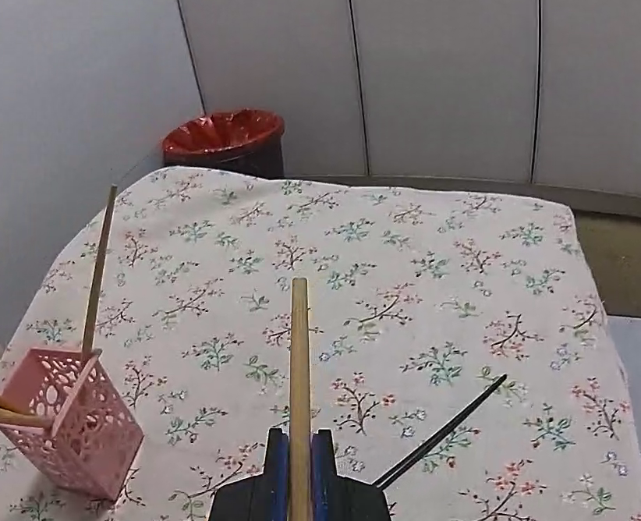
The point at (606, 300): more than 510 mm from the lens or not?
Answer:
yep
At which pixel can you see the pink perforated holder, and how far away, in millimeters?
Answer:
(84, 434), 287 mm
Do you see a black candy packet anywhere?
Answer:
nope
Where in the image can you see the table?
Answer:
(458, 256)
